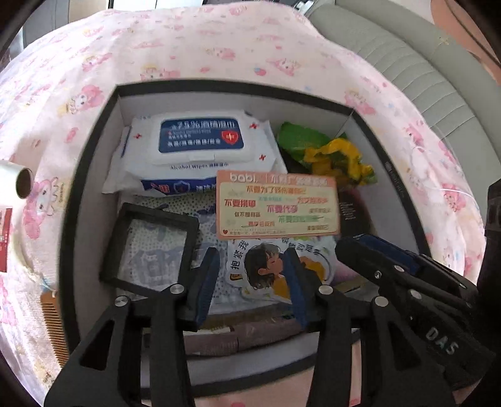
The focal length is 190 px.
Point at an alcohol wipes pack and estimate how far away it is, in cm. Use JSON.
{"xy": [197, 146], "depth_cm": 15.5}
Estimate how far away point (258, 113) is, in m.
0.202
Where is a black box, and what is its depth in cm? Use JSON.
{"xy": [93, 131], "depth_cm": 10.3}
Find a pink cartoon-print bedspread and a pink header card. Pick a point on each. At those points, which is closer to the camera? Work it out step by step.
Pink cartoon-print bedspread: at (219, 41), depth ≈ 40.9 cm
Pink header card: at (277, 205), depth ≈ 15.6 cm
Depths: 15.6 < 40.9
Closer to the camera: pink header card
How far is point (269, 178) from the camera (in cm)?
15.9
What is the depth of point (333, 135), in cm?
25.1
